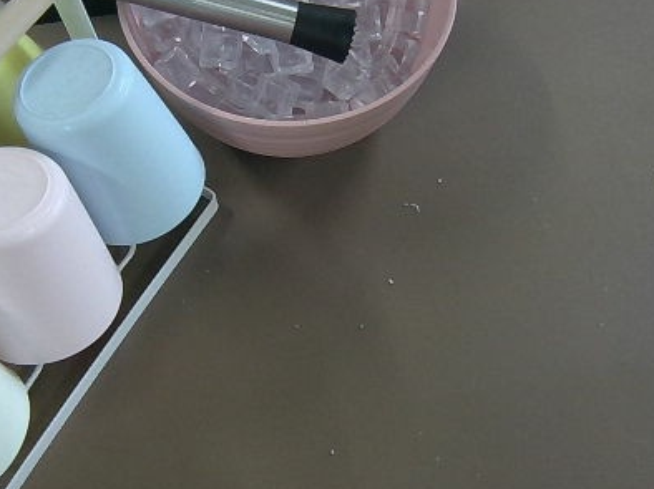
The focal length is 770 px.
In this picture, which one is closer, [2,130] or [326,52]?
[2,130]

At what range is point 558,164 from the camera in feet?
1.700

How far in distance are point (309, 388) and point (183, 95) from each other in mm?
182

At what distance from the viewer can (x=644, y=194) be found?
0.510 meters

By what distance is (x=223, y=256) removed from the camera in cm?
48.6

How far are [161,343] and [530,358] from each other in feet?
0.725

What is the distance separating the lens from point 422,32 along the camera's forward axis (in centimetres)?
47.0

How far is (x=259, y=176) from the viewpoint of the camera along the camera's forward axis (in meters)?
0.510

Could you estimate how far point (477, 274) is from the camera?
48.4cm

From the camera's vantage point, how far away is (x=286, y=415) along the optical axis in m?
0.445

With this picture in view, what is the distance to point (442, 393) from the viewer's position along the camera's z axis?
452 mm

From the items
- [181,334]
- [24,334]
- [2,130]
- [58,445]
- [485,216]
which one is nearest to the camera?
[24,334]

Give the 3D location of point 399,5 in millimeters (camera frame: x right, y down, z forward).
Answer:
(46, -151, 491)

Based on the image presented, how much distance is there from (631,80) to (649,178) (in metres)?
0.079

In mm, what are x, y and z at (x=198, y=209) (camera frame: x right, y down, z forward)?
(-83, -22, 497)

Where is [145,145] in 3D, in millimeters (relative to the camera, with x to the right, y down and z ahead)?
(-84, -46, 359)

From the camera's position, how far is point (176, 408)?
1.461 ft

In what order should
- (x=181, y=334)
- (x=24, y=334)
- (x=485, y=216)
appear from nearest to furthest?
1. (x=24, y=334)
2. (x=181, y=334)
3. (x=485, y=216)

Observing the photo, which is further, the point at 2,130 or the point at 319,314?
the point at 319,314

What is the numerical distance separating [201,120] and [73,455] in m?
0.202

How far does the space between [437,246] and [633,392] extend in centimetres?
14.5

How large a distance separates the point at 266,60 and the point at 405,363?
0.669 feet
